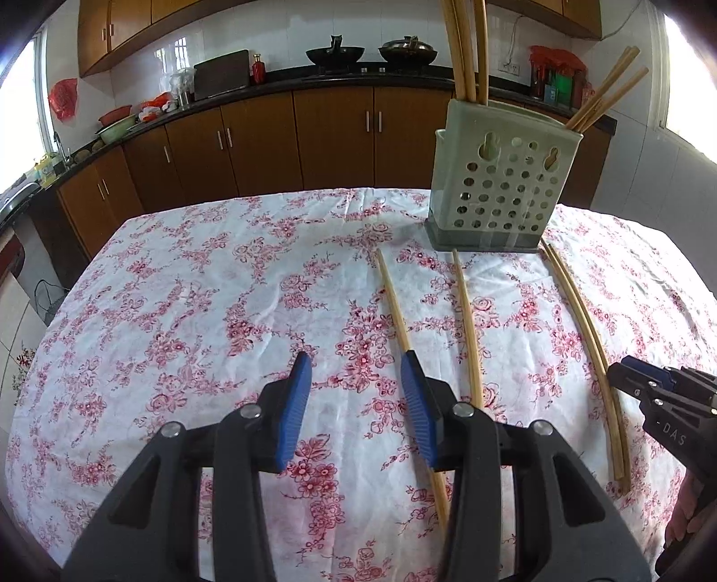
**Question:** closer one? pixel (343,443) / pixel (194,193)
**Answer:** The closer one is pixel (343,443).

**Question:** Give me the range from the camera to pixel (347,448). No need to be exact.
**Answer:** About 13 cm from the camera.

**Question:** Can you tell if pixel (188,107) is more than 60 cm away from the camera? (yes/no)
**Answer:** yes

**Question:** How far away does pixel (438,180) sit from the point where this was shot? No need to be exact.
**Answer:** 23 cm from the camera.

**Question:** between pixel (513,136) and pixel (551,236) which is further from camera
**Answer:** Pixel (551,236).

